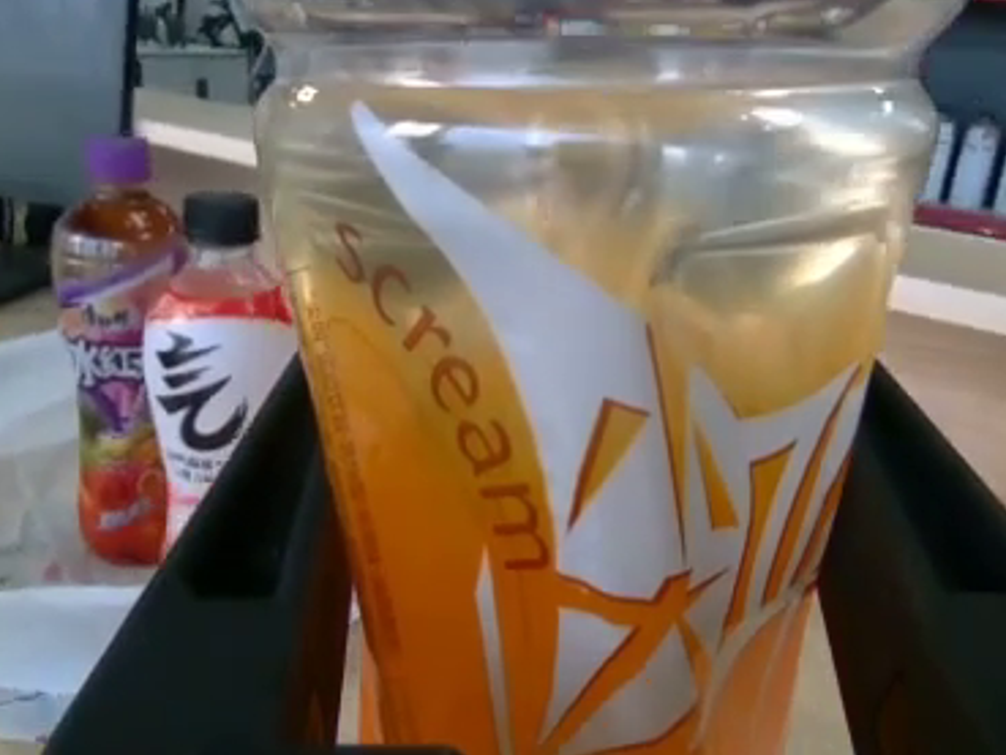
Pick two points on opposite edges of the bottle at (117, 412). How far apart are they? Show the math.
True size: about 21.4 cm
Edges: (117, 140), (117, 562)
Apparent size = 562 - 140 = 422 px
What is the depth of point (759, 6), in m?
0.072
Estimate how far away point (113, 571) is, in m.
0.462
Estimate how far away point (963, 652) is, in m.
0.072
